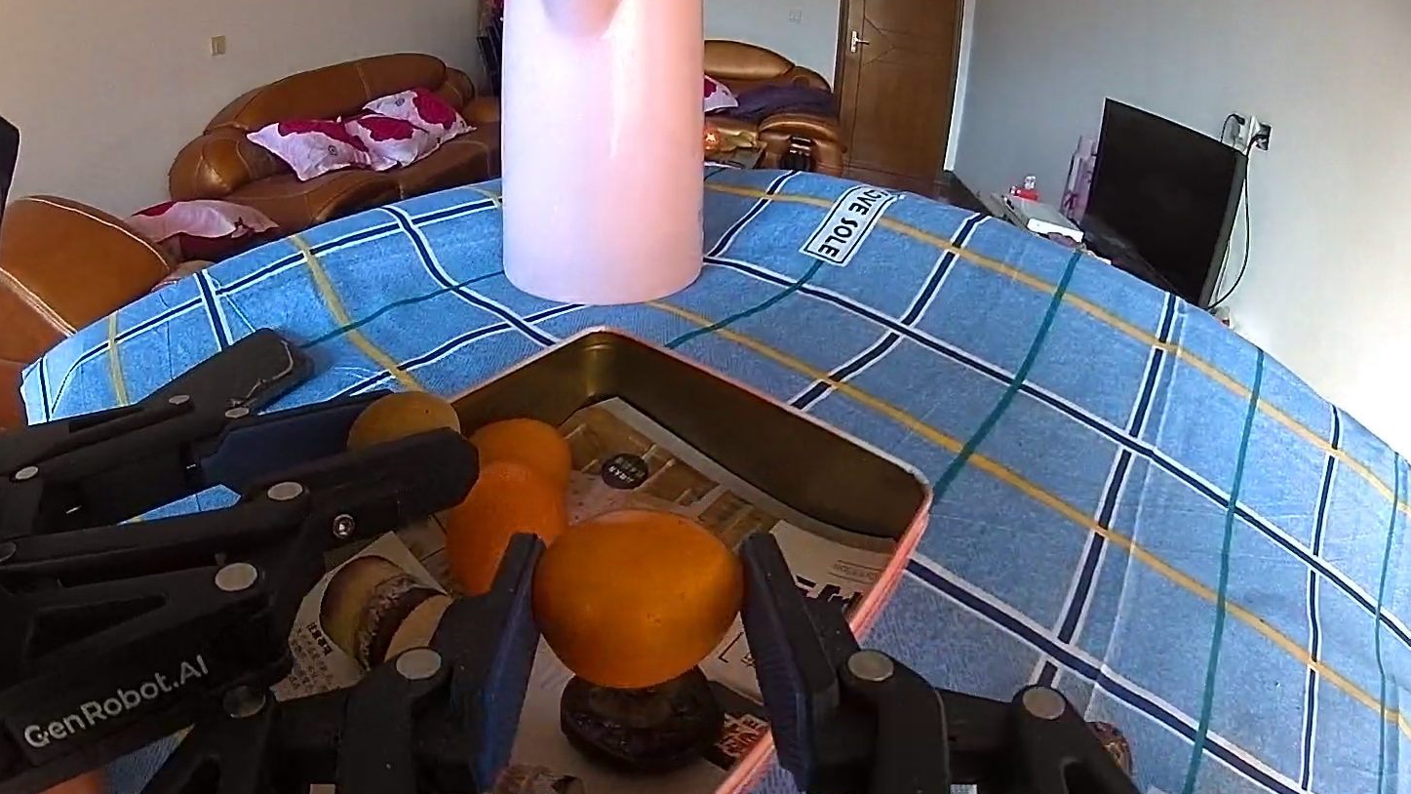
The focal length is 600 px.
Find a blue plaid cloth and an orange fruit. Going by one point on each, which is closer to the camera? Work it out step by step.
Blue plaid cloth: at (1137, 570), depth ≈ 18.1 cm
Orange fruit: at (633, 592), depth ≈ 9.7 cm
Compare the depths: 9.7 < 18.1
Answer: orange fruit
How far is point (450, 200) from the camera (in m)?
0.440
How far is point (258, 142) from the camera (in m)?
1.838
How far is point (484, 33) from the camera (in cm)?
358.6
